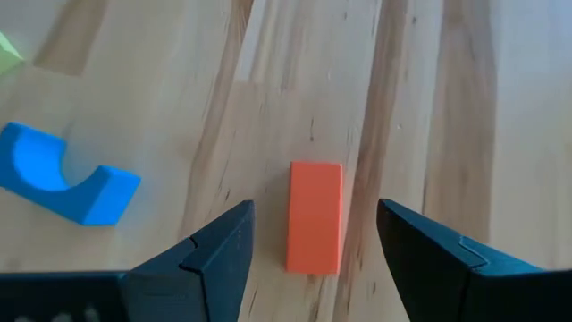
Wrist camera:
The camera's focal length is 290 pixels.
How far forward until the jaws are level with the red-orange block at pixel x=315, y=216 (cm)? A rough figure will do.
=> 4
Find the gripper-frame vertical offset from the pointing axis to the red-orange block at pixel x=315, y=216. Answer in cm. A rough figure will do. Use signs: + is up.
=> -3
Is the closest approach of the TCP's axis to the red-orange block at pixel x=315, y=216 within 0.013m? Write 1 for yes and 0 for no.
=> 0
